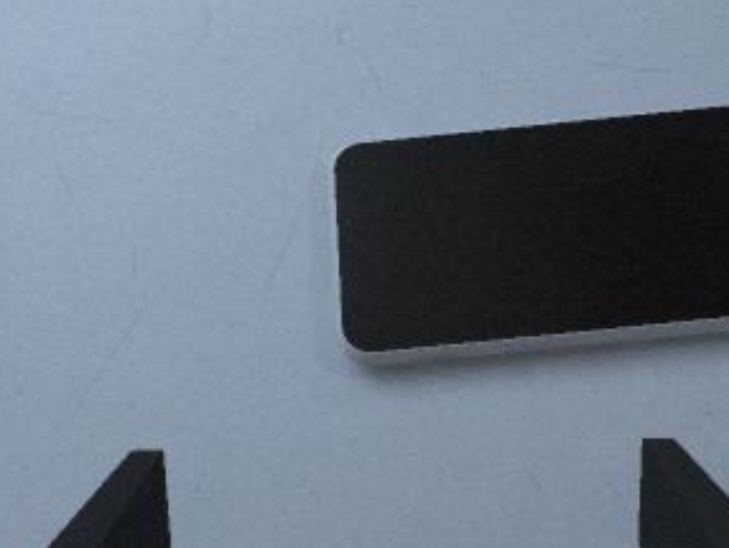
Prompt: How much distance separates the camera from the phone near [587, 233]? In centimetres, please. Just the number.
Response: 24.6

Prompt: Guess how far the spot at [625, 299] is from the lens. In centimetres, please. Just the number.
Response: 23.6

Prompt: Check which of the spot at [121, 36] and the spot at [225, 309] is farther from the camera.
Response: spot at [121, 36]

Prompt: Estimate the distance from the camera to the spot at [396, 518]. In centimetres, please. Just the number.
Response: 22.7

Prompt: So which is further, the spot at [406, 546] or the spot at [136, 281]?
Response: spot at [136, 281]

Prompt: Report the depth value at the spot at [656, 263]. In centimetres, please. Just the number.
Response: 23.9

